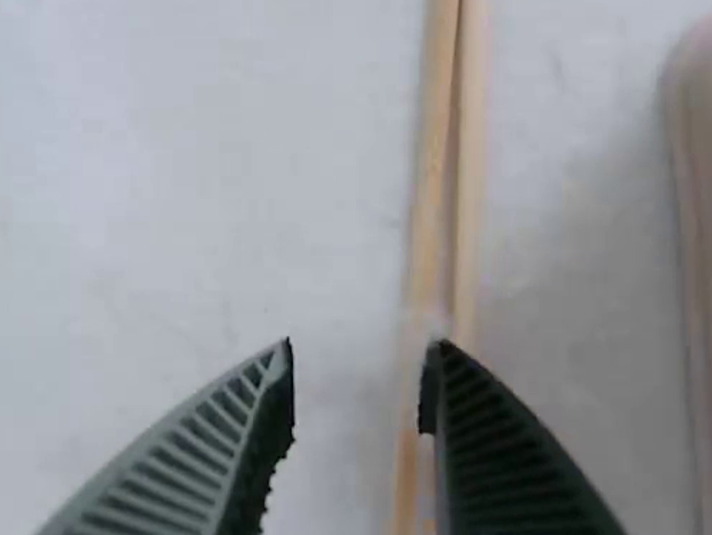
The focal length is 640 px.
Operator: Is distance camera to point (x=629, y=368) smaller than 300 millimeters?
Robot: Yep.
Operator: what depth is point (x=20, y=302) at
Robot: In this image, the depth of point (x=20, y=302) is roughly 155 millimeters.
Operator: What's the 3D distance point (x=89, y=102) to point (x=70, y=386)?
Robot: The segment joining point (x=89, y=102) and point (x=70, y=386) has a length of 69 millimeters.
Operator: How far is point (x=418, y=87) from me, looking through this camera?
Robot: Relative to the camera, point (x=418, y=87) sits at a depth of 144 millimeters.
